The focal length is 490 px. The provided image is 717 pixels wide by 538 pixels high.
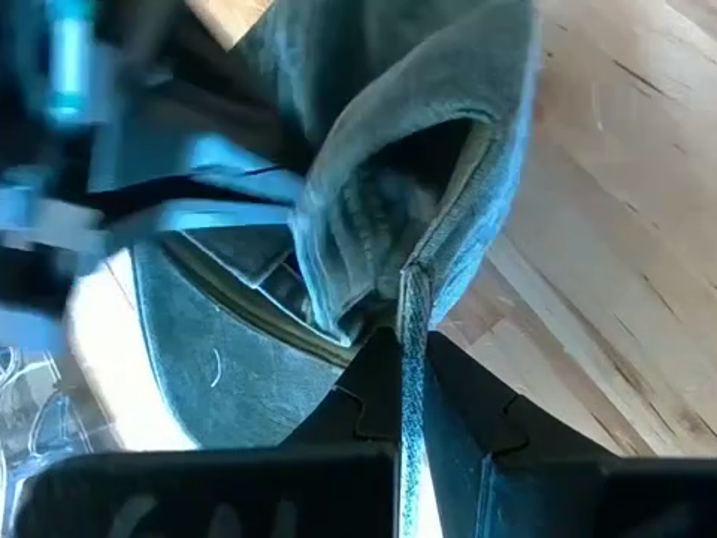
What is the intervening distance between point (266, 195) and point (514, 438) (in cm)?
10.4

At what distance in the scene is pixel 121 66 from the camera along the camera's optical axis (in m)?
0.11

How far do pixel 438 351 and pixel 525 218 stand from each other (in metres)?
0.08

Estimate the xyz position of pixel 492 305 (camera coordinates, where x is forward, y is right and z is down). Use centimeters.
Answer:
(17.0, 4.8, 1.3)

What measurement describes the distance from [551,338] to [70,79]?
5.90 inches

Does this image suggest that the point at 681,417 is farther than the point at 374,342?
Yes

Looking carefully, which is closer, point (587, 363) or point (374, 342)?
point (374, 342)

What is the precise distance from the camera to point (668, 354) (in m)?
0.13

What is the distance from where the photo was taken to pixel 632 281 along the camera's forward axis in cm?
13.7

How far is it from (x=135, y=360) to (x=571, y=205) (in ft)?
1.18

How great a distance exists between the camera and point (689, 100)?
0.12 meters

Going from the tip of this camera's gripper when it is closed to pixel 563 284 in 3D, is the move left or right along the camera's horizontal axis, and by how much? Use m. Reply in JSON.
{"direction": "right", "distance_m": 0.051}

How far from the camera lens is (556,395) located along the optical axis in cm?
15.9

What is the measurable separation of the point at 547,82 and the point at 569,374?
0.09 m

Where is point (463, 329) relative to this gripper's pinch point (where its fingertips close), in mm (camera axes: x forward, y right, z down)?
(71, 25, 3)

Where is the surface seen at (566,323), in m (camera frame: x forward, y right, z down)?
(0.153, 0.067, 0.018)

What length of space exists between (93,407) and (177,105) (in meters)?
0.43

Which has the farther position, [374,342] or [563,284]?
[563,284]

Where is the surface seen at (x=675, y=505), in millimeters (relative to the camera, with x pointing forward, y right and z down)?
(35, 24, 18)

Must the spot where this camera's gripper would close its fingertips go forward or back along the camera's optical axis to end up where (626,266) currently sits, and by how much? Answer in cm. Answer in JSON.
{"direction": "forward", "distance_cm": 2.9}

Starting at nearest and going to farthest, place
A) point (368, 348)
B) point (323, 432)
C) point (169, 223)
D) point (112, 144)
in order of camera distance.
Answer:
point (323, 432)
point (368, 348)
point (112, 144)
point (169, 223)

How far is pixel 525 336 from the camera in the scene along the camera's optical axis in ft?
0.54

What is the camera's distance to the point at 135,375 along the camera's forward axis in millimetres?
399

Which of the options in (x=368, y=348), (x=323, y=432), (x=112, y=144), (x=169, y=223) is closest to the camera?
(x=323, y=432)

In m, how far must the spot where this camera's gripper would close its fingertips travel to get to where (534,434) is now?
0.05

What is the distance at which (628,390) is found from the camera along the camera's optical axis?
143mm

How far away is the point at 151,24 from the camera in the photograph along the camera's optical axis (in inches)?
4.50
